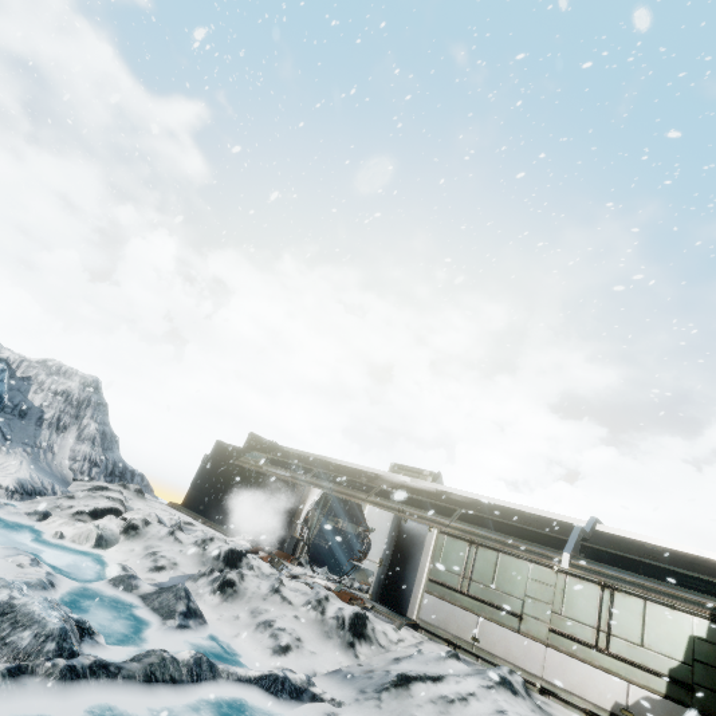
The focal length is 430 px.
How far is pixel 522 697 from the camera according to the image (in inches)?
349

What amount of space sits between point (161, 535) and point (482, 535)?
10440mm

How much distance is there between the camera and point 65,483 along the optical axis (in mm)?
19369

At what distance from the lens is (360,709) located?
7.98 m

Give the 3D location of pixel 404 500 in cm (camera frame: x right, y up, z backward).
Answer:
(232, -707, -2136)

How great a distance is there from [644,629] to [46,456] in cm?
2303

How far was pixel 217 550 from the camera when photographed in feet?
45.4

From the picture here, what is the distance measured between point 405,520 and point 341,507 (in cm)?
1284

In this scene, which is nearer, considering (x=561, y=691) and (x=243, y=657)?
(x=243, y=657)

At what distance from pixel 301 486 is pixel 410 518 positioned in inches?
219

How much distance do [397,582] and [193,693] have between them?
321 inches

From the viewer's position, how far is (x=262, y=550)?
16740 mm

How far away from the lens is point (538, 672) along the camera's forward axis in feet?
35.2

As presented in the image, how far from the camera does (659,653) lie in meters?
9.61

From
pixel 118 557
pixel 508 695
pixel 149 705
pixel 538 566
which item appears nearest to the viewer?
pixel 149 705

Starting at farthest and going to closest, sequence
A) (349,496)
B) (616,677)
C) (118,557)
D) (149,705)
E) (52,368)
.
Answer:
(52,368) > (349,496) > (118,557) > (616,677) > (149,705)

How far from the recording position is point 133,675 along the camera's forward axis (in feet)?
22.4

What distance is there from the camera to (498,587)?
12.1 meters

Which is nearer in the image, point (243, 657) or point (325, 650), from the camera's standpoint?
point (243, 657)

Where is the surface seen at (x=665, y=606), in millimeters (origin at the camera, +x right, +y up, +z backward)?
(7115, -5747, -9891)

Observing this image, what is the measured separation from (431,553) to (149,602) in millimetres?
8058

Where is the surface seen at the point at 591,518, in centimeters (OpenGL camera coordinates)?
(771, -528, -1407)

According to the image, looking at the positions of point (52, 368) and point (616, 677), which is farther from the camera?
point (52, 368)
